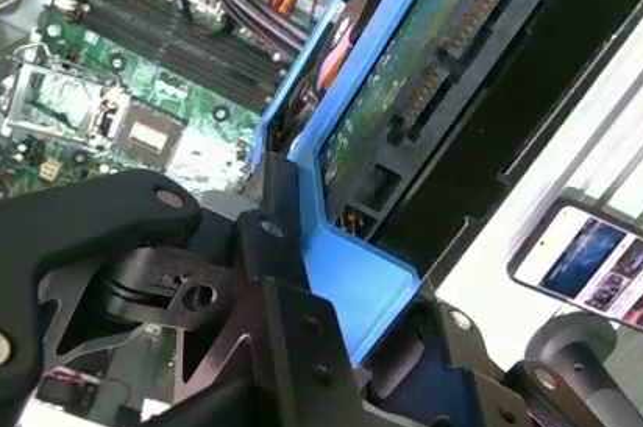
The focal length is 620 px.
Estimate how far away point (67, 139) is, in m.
0.430
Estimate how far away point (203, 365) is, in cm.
10.7
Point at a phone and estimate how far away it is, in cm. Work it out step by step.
Pixel: (584, 257)
Edge pixels: (591, 312), (630, 227)
Size in the image = sqrt((630 - 591)^2 + (312 - 227)^2) = 94 px
Actual size ≈ 7.9 cm
Distance from the camera = focal length * actual size / size in the image = 620 * 7.9 / 94 = 52.1 cm
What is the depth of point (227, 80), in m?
0.408
